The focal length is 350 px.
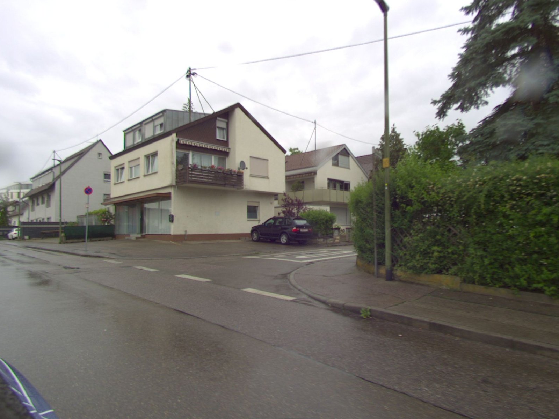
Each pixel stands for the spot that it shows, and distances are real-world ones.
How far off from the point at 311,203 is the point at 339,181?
482 centimetres

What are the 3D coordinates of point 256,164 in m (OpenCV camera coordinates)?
(-1.69, -3.19, 25.83)

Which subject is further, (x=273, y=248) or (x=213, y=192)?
(x=213, y=192)

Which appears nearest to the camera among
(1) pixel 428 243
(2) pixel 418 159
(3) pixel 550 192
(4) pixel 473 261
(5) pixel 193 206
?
(3) pixel 550 192

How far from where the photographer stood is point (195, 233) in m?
23.2

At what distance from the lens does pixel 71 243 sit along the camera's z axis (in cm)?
2706

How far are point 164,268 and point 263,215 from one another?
1534 centimetres

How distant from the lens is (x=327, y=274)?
75.5 ft

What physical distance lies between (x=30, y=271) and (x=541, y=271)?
13.5 m

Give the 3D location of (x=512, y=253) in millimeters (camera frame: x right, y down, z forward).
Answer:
(3995, 737, 5808)

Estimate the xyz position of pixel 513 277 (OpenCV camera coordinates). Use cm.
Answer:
(401, 113, 581)

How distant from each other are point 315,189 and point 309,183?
101cm

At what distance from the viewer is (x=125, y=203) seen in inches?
1008

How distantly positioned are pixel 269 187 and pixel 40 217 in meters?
39.0

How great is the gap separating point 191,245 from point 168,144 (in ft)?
21.3

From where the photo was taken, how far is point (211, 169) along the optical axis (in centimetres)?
2204

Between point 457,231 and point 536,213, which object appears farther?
point 457,231

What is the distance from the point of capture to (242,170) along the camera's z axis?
80.0 feet

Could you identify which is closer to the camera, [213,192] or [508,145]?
[508,145]

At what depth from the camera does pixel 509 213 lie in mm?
5842

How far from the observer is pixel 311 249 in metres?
21.2

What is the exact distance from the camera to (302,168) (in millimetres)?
34524

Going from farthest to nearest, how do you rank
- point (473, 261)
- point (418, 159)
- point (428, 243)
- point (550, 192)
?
point (418, 159), point (428, 243), point (473, 261), point (550, 192)
